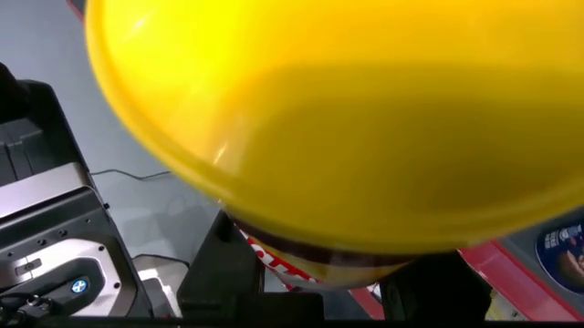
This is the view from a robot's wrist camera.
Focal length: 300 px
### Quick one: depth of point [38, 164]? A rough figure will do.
0.48 meters

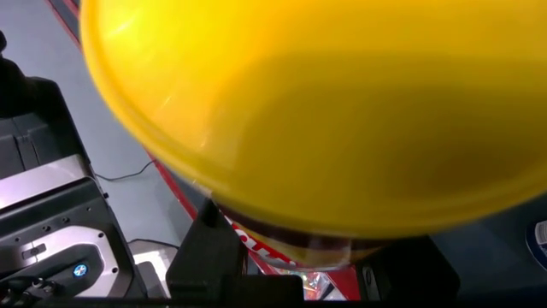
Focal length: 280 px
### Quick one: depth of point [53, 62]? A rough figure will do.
1.55 meters

